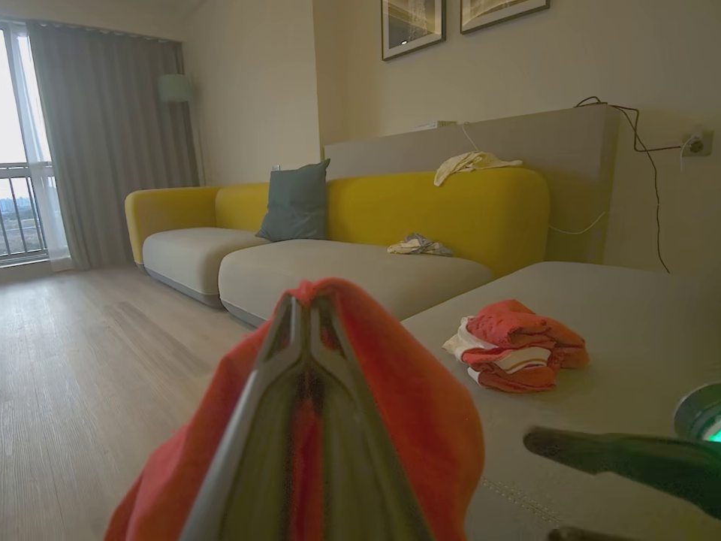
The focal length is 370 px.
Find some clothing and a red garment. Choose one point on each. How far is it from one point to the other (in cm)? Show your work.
Clothing: at (474, 160), depth ≈ 147.2 cm
Red garment: at (508, 325), depth ≈ 48.2 cm
Offset across the image ≈ 61.8 cm
Depth offset = 147.2 - 48.2 = 99.0 cm
Straight-line distance = √(offset across the image² + depth offset²) = √(61.8² + 99.0²) = 116.7 cm
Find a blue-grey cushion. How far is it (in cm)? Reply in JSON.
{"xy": [294, 220], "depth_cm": 194.4}
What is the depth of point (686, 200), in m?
1.31
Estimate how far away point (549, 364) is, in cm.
51.0
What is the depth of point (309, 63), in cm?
226.8
